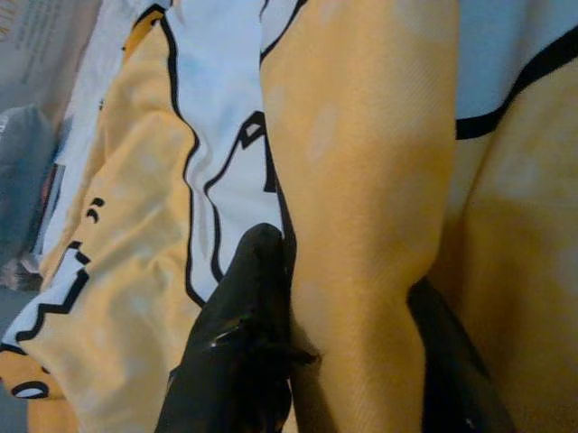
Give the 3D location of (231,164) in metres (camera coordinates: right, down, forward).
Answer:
(-0.026, -0.022, 0.170)

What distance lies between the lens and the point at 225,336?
0.202 feet

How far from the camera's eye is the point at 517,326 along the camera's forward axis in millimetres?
75

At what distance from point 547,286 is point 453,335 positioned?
2.5 cm

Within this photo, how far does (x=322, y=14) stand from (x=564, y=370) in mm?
85

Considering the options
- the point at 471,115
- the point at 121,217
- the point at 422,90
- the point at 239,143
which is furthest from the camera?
the point at 121,217

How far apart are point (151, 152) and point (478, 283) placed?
200mm

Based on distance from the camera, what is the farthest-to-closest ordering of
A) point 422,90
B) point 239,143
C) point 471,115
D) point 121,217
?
point 121,217, point 239,143, point 471,115, point 422,90

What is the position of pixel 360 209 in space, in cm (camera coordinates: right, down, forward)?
(1.2, 0.0, 5.9)

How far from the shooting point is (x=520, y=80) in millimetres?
81

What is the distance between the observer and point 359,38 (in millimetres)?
64

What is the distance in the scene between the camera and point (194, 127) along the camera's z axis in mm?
208

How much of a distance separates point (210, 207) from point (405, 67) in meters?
0.13

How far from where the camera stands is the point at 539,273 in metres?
0.07

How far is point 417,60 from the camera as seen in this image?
59 millimetres

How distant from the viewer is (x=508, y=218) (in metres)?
0.08

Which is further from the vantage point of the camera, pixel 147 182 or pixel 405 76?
pixel 147 182

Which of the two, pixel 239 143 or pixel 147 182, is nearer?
pixel 239 143

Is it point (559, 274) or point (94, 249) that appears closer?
point (559, 274)

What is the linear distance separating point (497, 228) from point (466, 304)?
1.8 cm

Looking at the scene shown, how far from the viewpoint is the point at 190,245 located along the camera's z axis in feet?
0.60

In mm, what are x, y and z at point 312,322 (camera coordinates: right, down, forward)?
(4, 19, 64)
